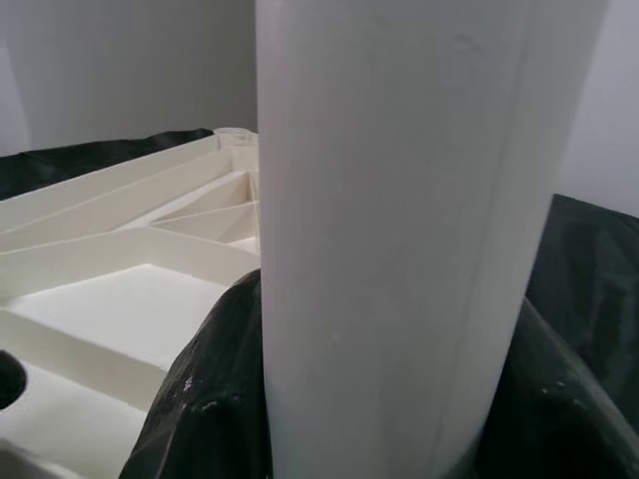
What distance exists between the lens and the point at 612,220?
0.471 metres

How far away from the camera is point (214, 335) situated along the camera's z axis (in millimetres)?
65

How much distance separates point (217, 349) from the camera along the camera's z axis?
0.062m

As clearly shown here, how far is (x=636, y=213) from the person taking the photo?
0.448 m

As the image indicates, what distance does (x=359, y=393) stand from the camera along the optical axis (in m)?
0.055

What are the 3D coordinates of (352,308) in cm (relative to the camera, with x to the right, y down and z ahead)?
(0.4, 1.0, 5.2)

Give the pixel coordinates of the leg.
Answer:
[399, 229]

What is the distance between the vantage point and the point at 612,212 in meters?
0.471

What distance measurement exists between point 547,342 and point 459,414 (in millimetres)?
18

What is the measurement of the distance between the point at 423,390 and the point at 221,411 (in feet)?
0.090

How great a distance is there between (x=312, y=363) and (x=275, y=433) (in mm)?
16

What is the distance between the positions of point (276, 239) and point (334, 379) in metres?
0.021

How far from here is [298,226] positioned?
2.10 inches

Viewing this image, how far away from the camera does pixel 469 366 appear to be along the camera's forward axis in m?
0.055

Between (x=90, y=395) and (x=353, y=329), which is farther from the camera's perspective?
(x=90, y=395)

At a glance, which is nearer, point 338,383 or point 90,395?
point 338,383

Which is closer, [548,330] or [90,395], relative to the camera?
[548,330]

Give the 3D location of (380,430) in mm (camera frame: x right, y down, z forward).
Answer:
(9, 27, 56)
